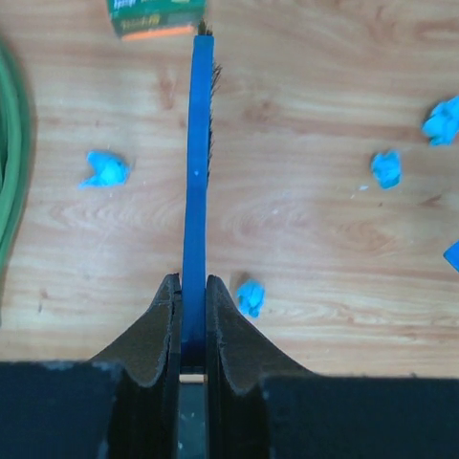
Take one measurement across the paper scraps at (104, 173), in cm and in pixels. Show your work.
Physical size: about 3.2 cm
Edges: (104, 151), (104, 186)
Size in pixels = 186 - 151 = 35 px
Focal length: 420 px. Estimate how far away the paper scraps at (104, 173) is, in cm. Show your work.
Depth = focal length * physical size / size in pixels = 420 * 3.2 / 35 = 38.4 cm
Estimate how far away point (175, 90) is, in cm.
37.0
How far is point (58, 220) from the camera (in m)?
0.38
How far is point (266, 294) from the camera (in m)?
0.42
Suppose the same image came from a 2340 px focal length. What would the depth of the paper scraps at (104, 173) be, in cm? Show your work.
Depth = focal length * physical size / size in pixels = 2340 * 3.2 / 35 = 213.9 cm
